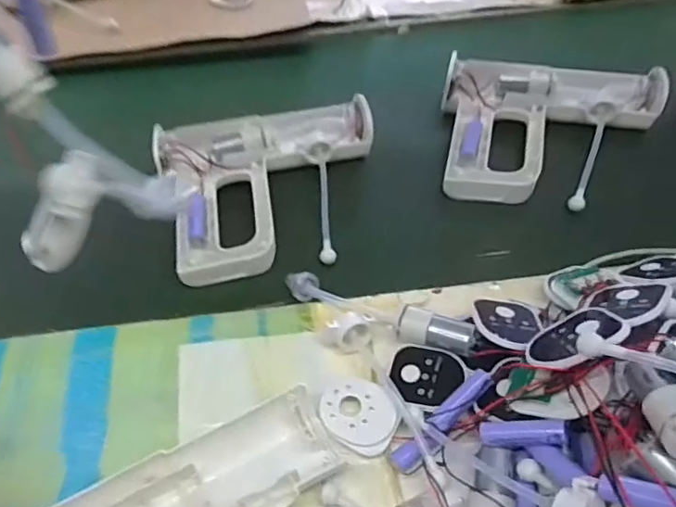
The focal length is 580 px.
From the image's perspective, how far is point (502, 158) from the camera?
0.572 m

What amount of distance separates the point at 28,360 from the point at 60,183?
0.558ft

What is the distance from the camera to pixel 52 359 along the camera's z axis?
43.5 centimetres

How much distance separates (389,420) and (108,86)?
445 millimetres

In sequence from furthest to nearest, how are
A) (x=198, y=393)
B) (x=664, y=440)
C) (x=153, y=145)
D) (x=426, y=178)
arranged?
(x=426, y=178) > (x=153, y=145) > (x=198, y=393) > (x=664, y=440)

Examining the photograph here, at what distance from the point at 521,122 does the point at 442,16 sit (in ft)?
0.765

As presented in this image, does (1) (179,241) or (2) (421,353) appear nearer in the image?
(2) (421,353)

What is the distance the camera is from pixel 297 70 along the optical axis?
2.343 ft

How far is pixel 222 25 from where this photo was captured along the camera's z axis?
764 millimetres

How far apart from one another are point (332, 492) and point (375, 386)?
0.261ft

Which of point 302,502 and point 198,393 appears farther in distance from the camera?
point 198,393

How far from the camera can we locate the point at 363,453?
0.390 meters

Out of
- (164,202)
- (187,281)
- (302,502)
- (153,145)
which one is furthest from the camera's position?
(153,145)

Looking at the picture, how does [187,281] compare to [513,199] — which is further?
[513,199]

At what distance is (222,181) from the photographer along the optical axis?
0.551m

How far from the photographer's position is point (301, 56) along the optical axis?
0.729 meters

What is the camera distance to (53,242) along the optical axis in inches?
14.92

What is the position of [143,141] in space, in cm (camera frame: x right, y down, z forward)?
(-18.9, -10.6, 55.4)

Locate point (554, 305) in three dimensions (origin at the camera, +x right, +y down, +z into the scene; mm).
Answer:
(162, 41, 451)

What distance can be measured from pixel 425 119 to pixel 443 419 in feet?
1.223

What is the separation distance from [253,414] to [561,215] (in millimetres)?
348

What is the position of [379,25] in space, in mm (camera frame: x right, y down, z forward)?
(48, -283, 753)

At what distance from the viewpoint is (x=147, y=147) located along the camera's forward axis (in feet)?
1.797
